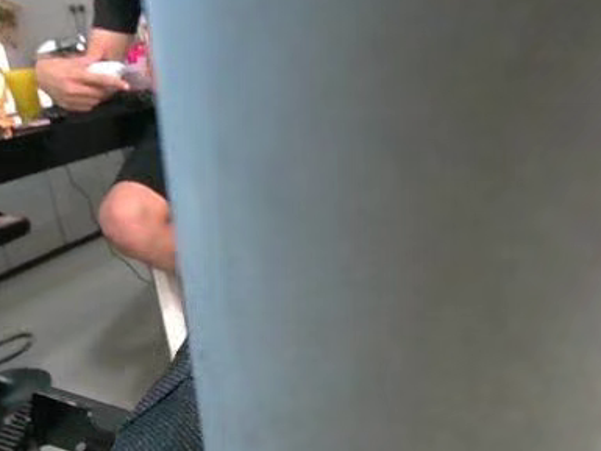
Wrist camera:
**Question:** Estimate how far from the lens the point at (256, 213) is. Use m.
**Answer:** Maybe 0.055 metres.

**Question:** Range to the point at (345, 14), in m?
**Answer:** Depth: 0.047 metres.

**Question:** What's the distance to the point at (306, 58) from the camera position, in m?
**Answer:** Somewhere near 0.049 metres.

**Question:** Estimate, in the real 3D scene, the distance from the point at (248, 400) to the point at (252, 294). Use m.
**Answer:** Approximately 0.012 metres.

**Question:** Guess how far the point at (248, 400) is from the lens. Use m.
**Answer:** Close to 0.063 metres.

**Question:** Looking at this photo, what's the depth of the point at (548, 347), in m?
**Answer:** 0.050 metres, roughly.

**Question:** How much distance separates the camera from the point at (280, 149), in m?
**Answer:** I'd estimate 0.052 metres.

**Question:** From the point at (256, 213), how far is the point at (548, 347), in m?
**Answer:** I get 0.027 metres.

